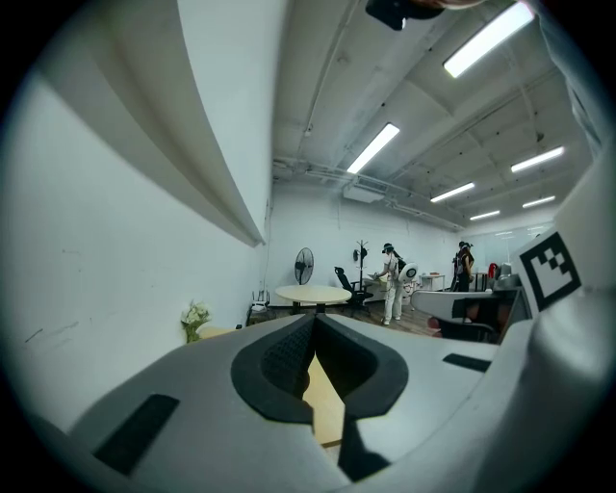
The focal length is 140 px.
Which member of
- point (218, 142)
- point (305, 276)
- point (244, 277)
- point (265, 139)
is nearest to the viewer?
point (218, 142)

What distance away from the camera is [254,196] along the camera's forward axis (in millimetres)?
1153

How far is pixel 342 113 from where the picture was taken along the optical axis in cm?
162.4

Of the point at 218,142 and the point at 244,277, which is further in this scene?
the point at 244,277

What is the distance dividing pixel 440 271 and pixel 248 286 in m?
6.563

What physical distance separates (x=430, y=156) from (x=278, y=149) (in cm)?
325.5

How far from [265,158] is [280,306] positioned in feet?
9.490

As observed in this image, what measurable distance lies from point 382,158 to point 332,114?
160.8cm

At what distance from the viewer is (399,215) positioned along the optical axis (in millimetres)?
4256

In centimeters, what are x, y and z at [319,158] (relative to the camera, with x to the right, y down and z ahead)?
(20.7, -177.7, 270.4)

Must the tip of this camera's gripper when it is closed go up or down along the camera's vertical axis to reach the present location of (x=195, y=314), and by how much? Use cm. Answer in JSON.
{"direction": "down", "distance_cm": 22.9}

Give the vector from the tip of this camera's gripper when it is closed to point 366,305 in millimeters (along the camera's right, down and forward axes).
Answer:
(1496, 1536, 3405)

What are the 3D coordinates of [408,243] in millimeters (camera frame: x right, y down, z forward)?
(3255, -72, 4213)

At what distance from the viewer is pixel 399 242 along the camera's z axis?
412.0cm

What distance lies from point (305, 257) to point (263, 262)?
94.4cm

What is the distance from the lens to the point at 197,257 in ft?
1.918

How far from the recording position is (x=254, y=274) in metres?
2.532

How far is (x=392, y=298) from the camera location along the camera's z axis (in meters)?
2.505

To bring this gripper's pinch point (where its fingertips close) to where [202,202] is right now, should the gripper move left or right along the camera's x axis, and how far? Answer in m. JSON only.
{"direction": "left", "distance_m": 0.502}

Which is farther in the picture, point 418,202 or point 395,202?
point 418,202

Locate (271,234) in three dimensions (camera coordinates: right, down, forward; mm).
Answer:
(-847, -250, 3263)

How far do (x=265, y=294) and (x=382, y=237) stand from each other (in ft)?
11.409

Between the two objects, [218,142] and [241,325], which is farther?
[241,325]

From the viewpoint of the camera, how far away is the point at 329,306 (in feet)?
11.049

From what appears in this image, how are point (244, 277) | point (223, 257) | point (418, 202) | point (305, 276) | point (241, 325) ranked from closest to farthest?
point (223, 257)
point (241, 325)
point (244, 277)
point (305, 276)
point (418, 202)

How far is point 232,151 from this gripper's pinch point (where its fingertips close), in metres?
0.636

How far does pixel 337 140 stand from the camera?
2174mm
